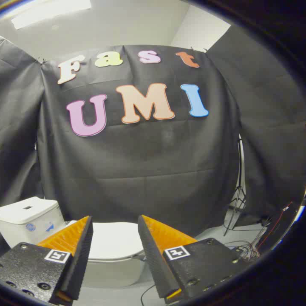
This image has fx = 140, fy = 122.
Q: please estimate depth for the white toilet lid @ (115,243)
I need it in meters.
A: around 0.429 meters
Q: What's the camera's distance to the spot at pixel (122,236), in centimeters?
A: around 48.8 centimeters
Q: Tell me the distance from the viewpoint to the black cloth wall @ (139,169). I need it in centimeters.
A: around 80.9 centimeters
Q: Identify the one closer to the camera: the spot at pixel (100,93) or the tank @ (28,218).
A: the tank @ (28,218)
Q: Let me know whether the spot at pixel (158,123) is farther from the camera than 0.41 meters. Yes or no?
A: yes
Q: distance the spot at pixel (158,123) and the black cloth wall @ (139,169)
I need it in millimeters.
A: around 349 millimeters
